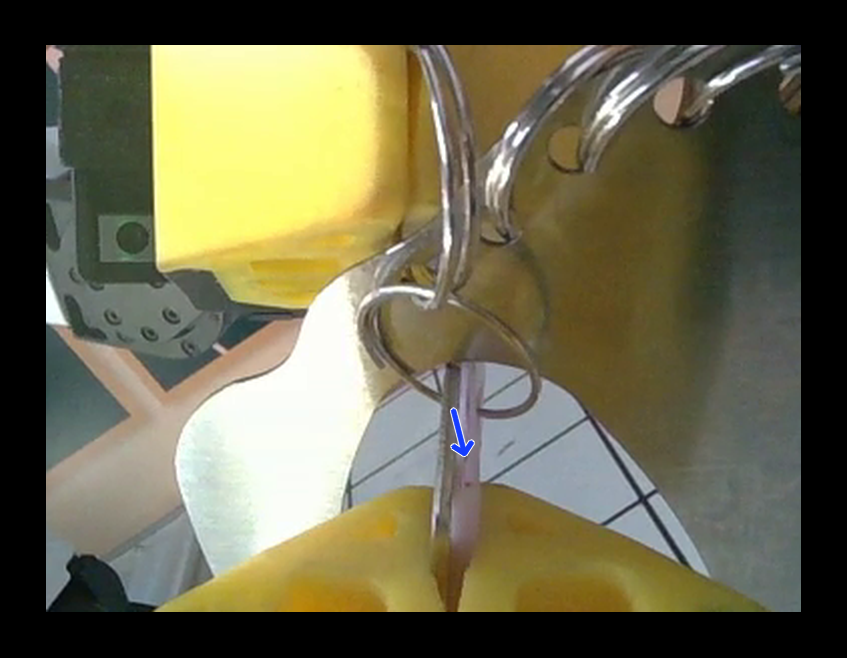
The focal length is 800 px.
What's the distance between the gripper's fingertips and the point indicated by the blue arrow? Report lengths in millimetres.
approx. 20 millimetres

